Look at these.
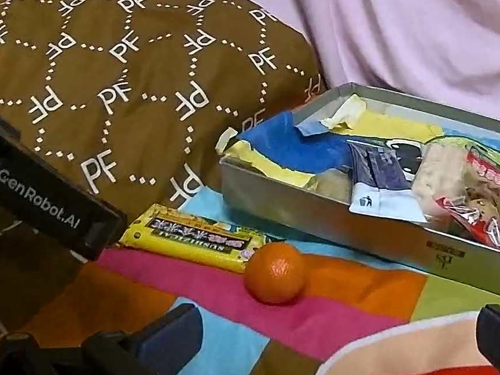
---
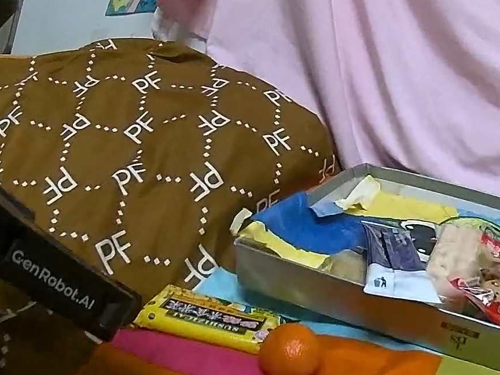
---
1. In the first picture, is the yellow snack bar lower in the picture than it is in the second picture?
no
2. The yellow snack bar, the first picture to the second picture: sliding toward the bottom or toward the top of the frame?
toward the bottom
